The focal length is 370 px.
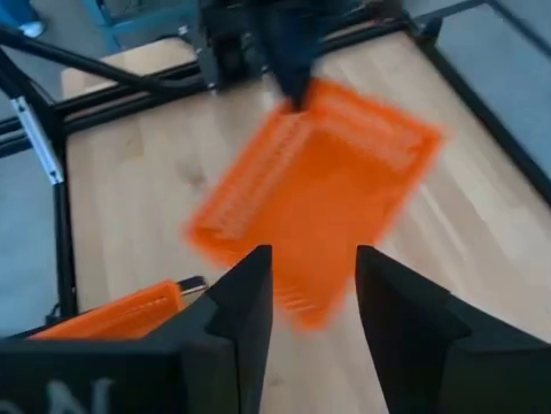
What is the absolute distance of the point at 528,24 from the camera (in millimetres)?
1780

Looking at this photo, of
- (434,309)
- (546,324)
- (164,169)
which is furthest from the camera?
(164,169)

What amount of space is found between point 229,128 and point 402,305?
638mm

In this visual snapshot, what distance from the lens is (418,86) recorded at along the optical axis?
0.694 m

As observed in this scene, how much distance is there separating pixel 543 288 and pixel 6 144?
0.918m

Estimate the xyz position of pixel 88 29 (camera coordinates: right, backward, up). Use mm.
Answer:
(-1099, -2179, 1044)

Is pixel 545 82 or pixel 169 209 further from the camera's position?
pixel 545 82

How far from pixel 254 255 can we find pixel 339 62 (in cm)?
71.7

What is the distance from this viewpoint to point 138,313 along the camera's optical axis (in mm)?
335

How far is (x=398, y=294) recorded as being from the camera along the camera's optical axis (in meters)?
0.078

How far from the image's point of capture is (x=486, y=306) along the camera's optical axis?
0.500m

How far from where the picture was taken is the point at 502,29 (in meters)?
1.778

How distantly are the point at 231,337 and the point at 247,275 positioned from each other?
2.4cm

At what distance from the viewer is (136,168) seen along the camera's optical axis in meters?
0.655

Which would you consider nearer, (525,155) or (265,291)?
(265,291)

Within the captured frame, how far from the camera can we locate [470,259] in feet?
1.746

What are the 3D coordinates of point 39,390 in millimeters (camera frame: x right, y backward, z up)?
(-23, -36, -18)

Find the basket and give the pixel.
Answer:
(320, 197)
